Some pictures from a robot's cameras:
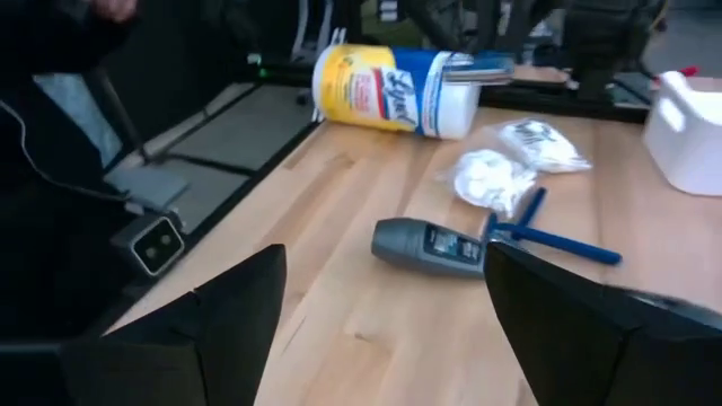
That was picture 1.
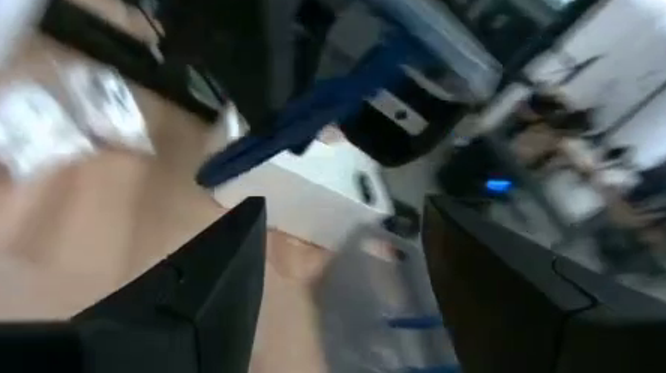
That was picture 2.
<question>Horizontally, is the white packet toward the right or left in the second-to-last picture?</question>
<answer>right</answer>
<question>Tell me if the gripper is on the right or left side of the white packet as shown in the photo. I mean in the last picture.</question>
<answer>right</answer>
